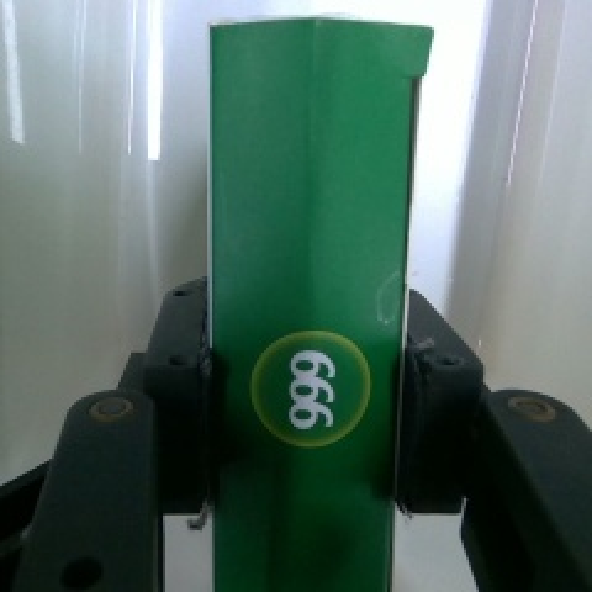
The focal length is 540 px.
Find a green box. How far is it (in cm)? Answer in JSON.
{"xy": [314, 77], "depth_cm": 7.2}
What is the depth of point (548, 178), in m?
0.210
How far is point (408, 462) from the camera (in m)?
0.082
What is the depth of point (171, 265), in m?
0.213
